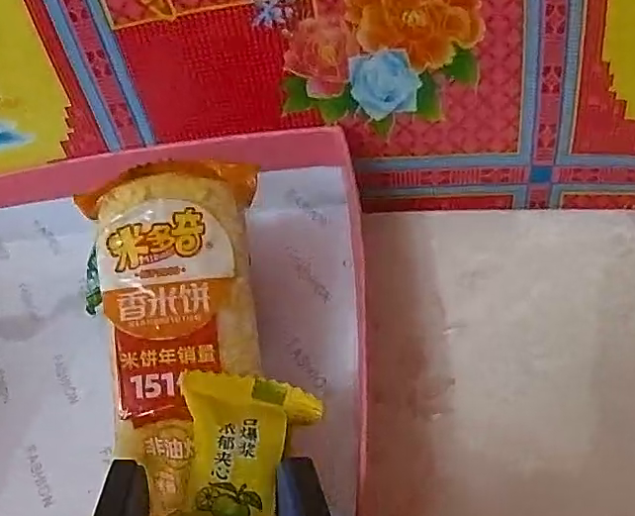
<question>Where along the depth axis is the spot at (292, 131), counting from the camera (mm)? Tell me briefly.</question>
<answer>The range from the camera to the spot at (292, 131) is 203 millimeters.</answer>
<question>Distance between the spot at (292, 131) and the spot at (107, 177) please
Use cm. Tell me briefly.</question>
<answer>As the crow flies, the spot at (292, 131) to the spot at (107, 177) is 7.3 centimeters.</answer>
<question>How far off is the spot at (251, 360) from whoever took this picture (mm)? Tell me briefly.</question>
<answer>Measured from the camera, the spot at (251, 360) is 143 millimeters away.</answer>
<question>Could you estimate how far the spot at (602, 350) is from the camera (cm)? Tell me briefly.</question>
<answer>The camera sees the spot at (602, 350) at a depth of 16.7 centimeters.</answer>
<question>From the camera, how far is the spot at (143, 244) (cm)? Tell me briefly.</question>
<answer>Looking through the camera, the spot at (143, 244) is about 14.7 centimeters away.</answer>
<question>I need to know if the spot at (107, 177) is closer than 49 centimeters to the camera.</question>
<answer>Yes.</answer>
